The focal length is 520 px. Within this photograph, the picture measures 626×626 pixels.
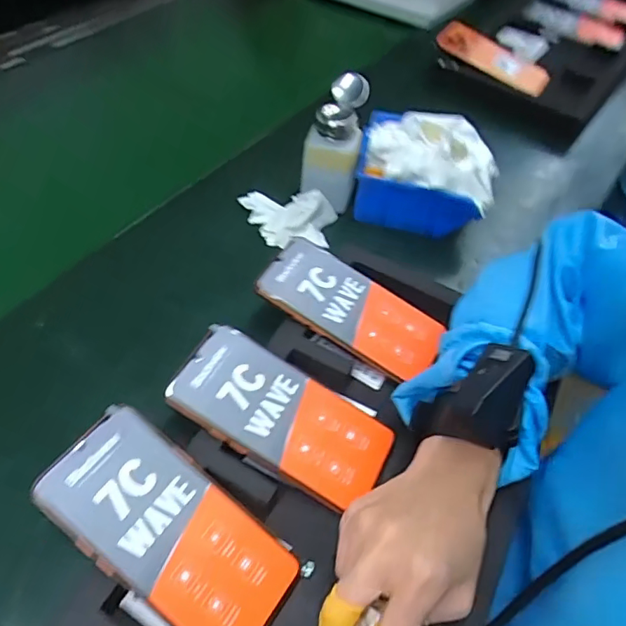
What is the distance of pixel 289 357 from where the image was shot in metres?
0.417

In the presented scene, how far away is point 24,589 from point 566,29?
36.16 inches

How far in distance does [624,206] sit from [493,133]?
427 millimetres

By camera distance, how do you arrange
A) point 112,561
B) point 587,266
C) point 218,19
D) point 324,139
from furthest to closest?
point 218,19 > point 324,139 > point 587,266 > point 112,561

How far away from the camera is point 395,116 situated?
1.822 feet

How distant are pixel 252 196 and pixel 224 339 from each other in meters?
0.217

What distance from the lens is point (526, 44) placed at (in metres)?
0.726

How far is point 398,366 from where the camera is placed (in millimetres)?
423

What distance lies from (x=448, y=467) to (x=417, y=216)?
275 millimetres

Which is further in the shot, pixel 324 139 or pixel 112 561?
pixel 324 139

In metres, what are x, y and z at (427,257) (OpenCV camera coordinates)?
(0.119, -0.058, 0.538)

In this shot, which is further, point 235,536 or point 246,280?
point 246,280

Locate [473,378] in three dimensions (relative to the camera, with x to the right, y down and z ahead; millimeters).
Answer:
(97, 39, 315)

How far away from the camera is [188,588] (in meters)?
0.308

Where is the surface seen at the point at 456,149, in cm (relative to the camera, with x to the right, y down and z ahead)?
(13.9, -15.8, 50.0)

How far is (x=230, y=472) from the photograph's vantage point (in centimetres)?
35.4

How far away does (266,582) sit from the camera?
0.321 m

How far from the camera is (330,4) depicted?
873 millimetres

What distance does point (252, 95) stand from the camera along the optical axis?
52.57 inches

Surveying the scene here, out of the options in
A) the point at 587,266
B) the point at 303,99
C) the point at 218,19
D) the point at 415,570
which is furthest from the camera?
the point at 303,99

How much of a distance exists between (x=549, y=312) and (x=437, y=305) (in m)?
0.111

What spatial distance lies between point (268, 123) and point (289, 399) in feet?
3.992

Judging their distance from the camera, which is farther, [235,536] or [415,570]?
[235,536]
